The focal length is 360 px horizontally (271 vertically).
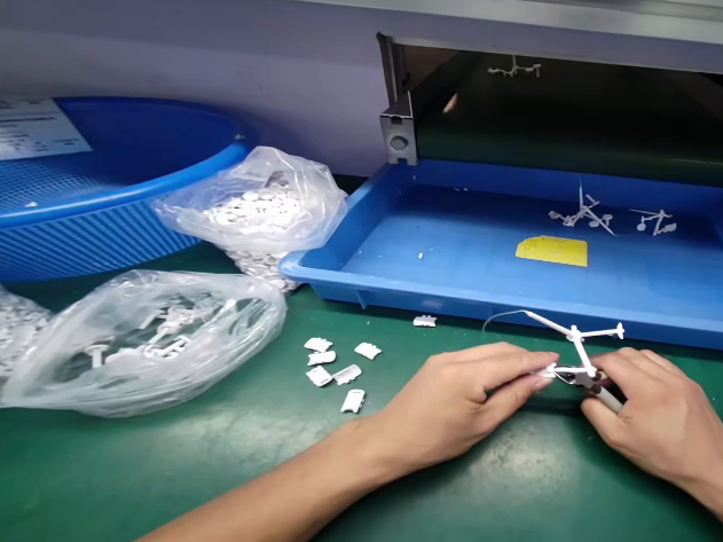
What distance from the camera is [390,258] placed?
49.6 cm

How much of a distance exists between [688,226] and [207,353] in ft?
2.17

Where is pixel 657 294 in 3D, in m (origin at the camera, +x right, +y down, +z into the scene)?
(0.352, 0.042, 0.358)

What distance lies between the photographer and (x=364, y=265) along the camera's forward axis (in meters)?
0.49

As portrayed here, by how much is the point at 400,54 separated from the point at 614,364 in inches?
23.63

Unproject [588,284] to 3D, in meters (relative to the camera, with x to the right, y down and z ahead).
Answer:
(0.272, 0.025, 0.392)

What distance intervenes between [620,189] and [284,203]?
0.56 meters

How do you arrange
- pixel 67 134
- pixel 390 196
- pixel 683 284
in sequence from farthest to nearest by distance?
1. pixel 67 134
2. pixel 390 196
3. pixel 683 284

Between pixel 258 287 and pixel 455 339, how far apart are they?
0.22 meters

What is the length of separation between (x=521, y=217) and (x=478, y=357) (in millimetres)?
367

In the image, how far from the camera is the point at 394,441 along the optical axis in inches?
9.55

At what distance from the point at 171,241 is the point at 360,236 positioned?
0.21 meters

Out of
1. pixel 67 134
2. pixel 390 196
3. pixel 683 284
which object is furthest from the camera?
pixel 67 134

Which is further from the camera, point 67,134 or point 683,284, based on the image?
point 67,134

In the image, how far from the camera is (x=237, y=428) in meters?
0.37

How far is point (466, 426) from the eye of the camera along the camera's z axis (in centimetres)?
23.0

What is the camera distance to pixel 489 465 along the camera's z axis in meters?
0.28

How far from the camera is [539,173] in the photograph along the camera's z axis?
55.8 centimetres

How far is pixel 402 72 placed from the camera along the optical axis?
1.780 feet

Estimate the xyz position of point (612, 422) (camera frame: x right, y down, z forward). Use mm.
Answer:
(178, 152, 231)

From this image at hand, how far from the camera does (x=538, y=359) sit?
24.2 cm
